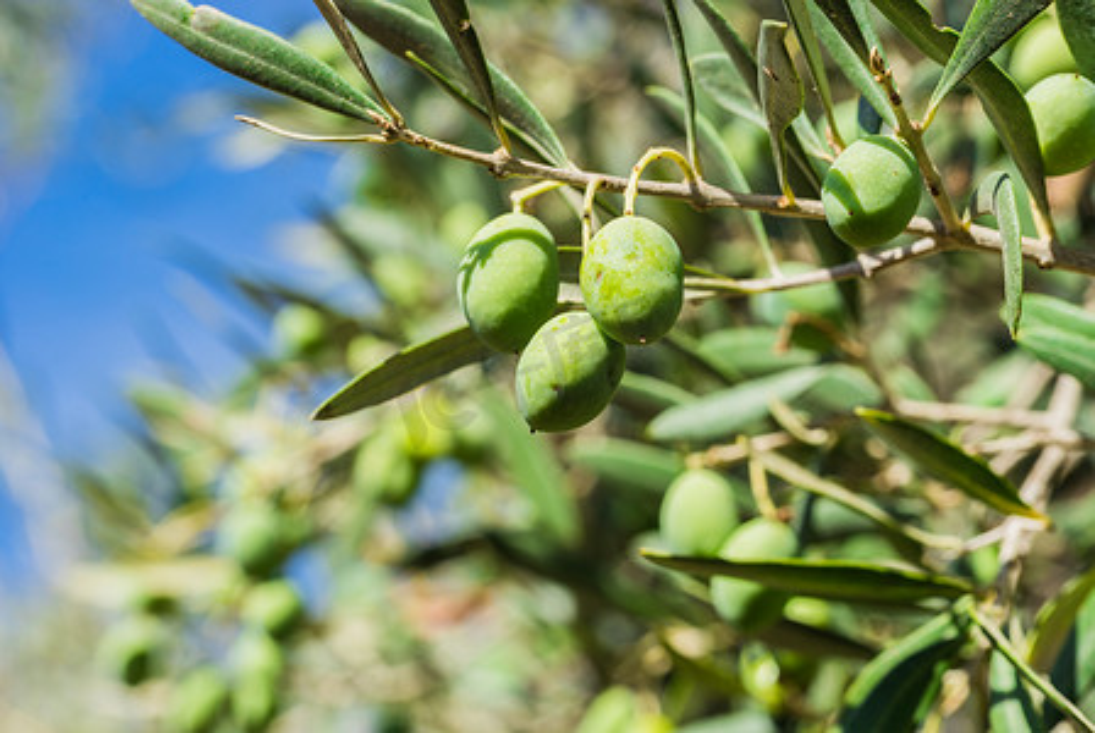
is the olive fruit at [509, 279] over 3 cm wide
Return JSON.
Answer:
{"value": false}
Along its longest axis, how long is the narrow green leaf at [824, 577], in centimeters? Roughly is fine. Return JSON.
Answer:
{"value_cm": 6}
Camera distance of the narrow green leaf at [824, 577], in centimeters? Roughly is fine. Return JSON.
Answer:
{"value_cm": 28}
